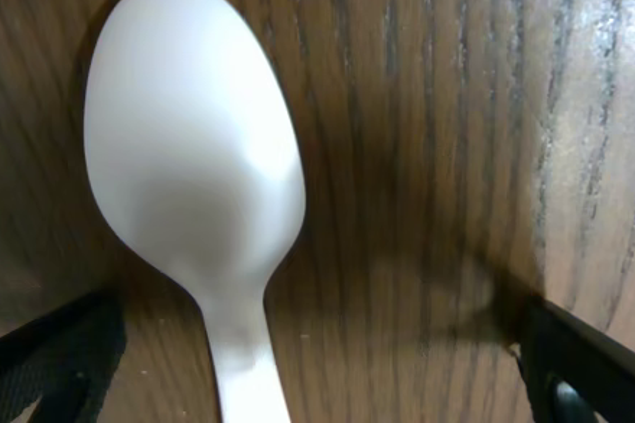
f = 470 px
[request] If this image were a map with north pointing down, which of the white utensil handle at (x=253, y=402) or the white spoon at (x=192, y=153) would lie further north?
[reply] the white utensil handle
[request] If paint floods the photo upward from the bottom, does the white spoon at (x=192, y=153) stay clear of it longer than the white utensil handle at (x=253, y=402)?
[reply] yes
